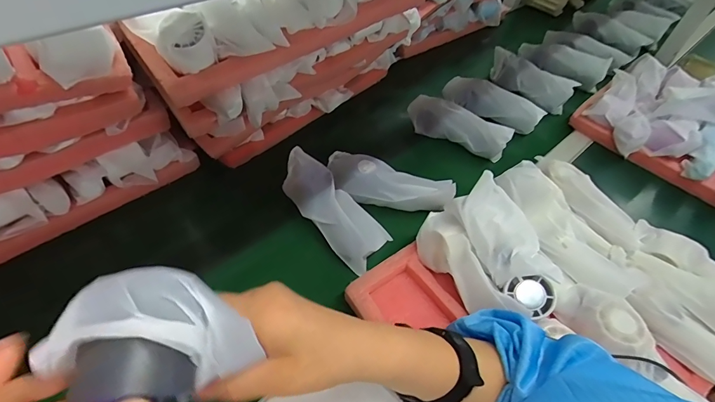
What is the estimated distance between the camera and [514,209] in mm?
465

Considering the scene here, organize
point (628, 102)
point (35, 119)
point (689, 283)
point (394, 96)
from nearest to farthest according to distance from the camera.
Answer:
point (35, 119) → point (689, 283) → point (628, 102) → point (394, 96)

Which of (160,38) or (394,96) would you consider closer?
(160,38)

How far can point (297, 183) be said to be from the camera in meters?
0.549

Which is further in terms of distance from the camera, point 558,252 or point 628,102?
point 628,102

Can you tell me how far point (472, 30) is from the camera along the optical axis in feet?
3.139

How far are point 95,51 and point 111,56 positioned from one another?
0.055ft

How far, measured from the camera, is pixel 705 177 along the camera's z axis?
0.654m

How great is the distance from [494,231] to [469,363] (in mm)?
180

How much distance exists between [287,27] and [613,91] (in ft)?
2.031

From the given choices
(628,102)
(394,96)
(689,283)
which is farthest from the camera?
(394,96)

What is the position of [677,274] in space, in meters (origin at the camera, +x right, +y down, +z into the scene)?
(0.400, 0.092, 0.473)

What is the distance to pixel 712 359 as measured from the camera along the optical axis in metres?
0.422

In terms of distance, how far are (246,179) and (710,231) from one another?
0.867 m

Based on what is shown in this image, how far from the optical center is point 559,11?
1.089 metres

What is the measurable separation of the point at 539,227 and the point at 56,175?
0.627 metres

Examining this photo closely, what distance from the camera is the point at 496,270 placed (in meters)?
0.449

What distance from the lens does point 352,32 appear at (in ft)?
1.966

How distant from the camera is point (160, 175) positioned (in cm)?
55.8

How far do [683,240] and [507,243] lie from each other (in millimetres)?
279

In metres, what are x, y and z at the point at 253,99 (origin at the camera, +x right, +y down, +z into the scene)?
(-0.144, -0.140, 0.525)

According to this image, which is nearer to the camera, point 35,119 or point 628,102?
point 35,119

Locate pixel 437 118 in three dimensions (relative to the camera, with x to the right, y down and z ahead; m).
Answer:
(0.142, -0.148, 0.678)
